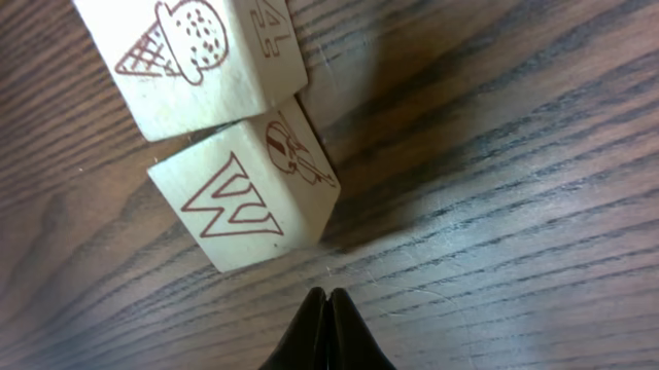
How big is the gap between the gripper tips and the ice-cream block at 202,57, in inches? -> 2.8 inches in a straight line.
